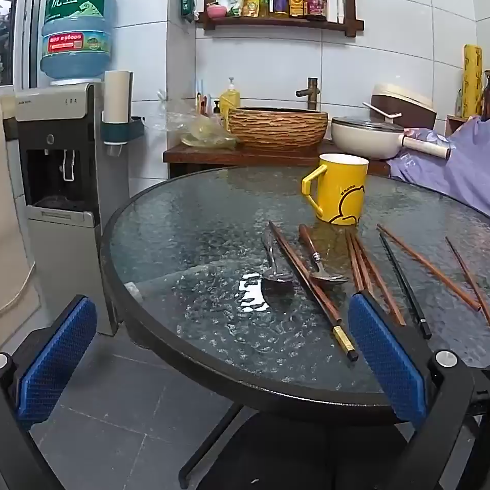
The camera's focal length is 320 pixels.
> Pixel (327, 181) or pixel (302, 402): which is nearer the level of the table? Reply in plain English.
Pixel (302, 402) is lower.
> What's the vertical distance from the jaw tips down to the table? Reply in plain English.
The drop is 4.9 inches.
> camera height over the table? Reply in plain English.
The camera is at 7.9 inches.
